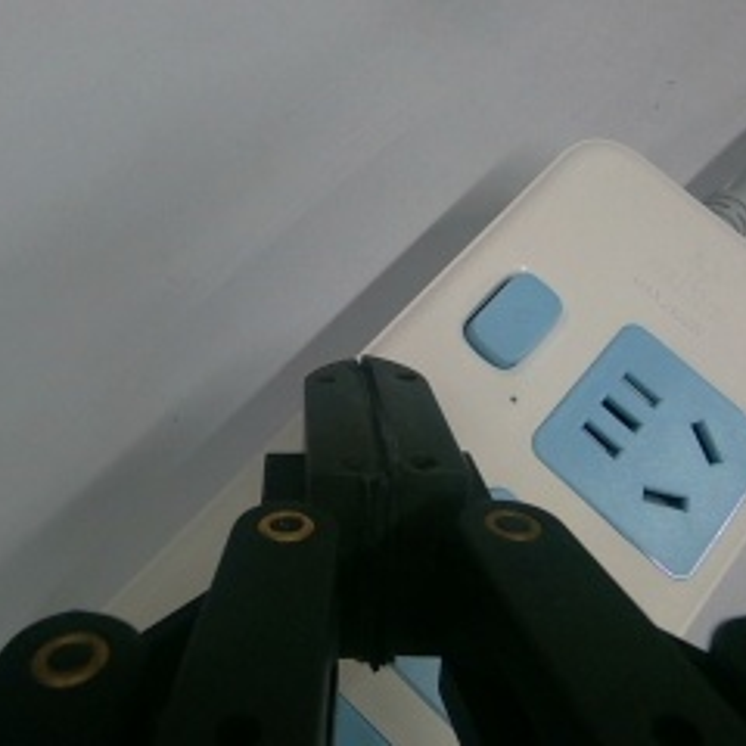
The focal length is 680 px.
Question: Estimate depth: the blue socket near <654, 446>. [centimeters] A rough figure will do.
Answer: 12

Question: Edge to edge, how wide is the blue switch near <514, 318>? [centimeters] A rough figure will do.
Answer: 1

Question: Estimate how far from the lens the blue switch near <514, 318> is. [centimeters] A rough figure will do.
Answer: 12

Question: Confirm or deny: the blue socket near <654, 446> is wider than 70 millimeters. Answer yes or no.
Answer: No

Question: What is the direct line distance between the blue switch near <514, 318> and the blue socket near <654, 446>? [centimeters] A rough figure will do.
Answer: 3

